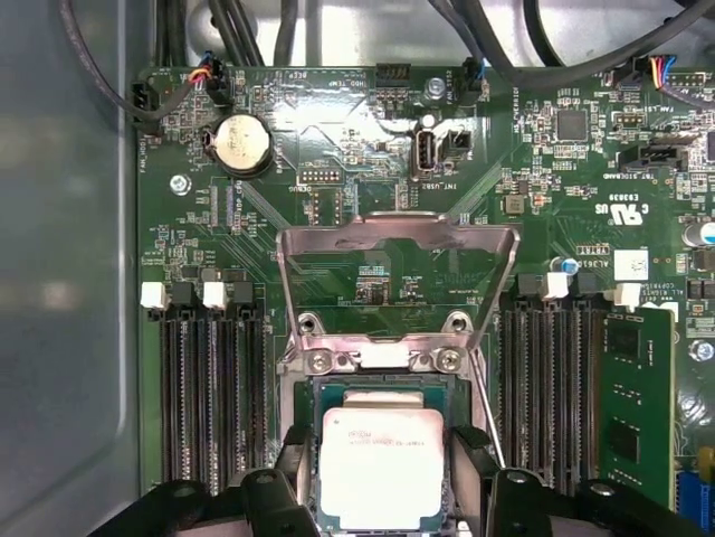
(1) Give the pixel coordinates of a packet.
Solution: This photo doesn't show any packet.
(2) I need to know which is nearer the camera, the green motherboard @ <335, 134> or point <64, 365>.
Solution: Point <64, 365>.
